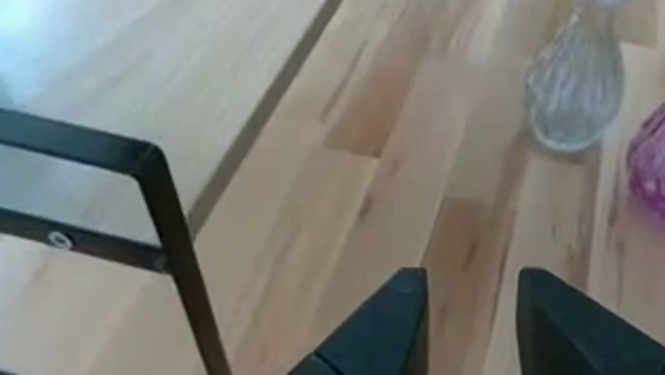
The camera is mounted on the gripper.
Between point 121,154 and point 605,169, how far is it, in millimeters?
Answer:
About 321 mm
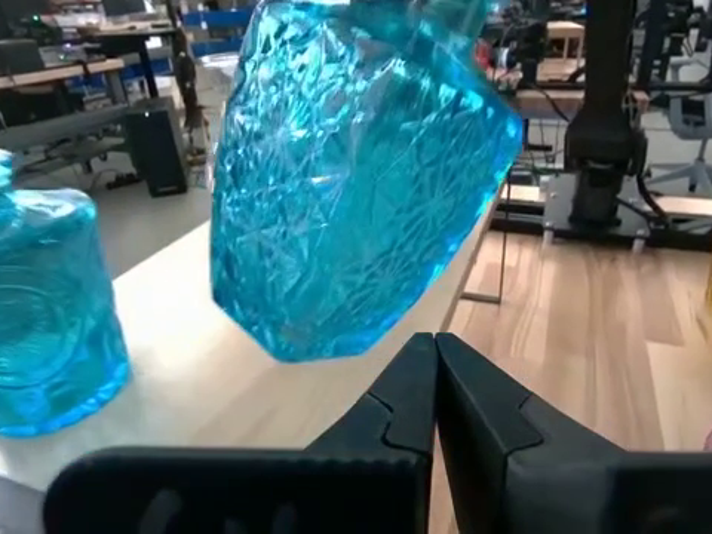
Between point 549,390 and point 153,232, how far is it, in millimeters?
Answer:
About 2840 mm
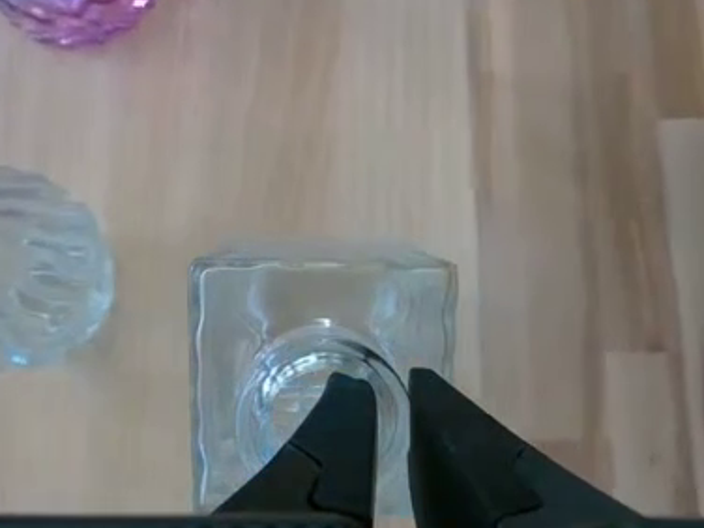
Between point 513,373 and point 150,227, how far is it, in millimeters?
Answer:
About 220 mm
